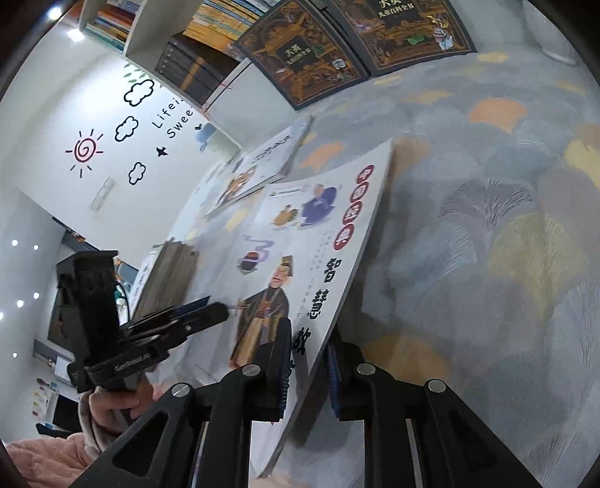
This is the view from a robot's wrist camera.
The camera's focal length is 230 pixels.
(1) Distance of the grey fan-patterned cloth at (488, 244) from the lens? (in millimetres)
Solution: ~88 millimetres
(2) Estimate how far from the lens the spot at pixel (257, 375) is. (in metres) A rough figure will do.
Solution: ~0.08 metres
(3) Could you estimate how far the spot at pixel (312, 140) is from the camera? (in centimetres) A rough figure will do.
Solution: ~28 centimetres
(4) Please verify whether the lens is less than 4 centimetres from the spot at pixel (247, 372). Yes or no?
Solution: no
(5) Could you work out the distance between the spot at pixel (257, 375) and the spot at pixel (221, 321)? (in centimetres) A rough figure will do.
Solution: ~13 centimetres
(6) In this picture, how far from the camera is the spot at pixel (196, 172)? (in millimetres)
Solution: ~1606 millimetres
